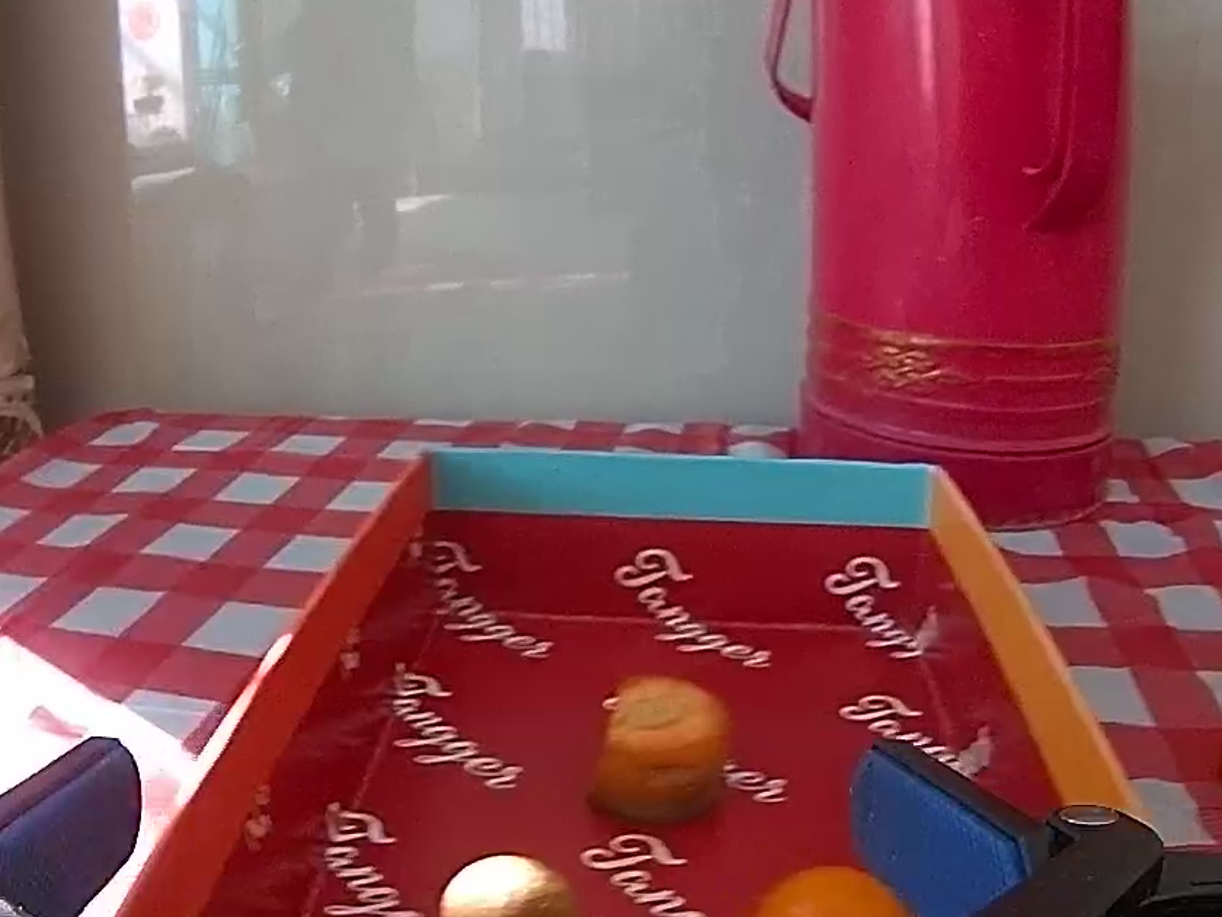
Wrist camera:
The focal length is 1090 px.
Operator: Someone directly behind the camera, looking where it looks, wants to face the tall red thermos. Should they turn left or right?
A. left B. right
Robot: B
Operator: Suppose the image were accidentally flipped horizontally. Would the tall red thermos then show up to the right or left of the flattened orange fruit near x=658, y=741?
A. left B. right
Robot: A
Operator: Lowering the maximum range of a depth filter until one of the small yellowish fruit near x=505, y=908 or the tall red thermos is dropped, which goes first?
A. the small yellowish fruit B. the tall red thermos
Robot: B
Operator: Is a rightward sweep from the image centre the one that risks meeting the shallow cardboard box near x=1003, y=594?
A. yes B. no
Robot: A
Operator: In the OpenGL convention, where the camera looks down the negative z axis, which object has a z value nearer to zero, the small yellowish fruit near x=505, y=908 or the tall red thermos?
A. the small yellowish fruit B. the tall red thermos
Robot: A
